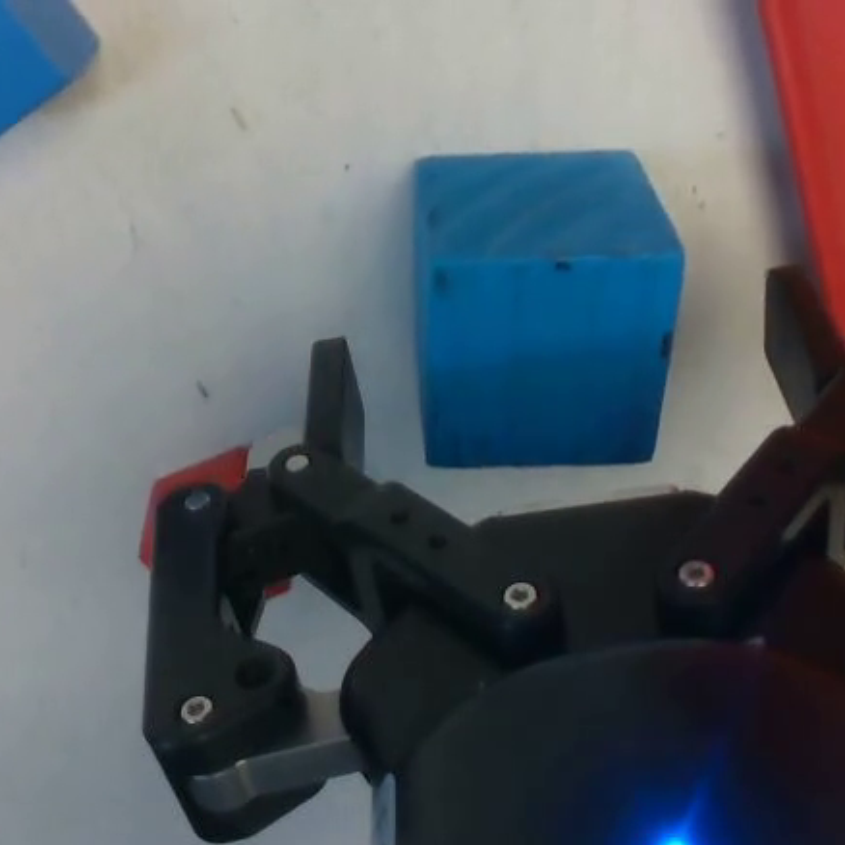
- Tell me the distance between the camera and the small blue block at (548, 255). Round it.
- Approximately 22 cm.
- Planning a pinch grasp on the small blue block at (548, 255): how wide is it? Round it.
- Approximately 5 cm.
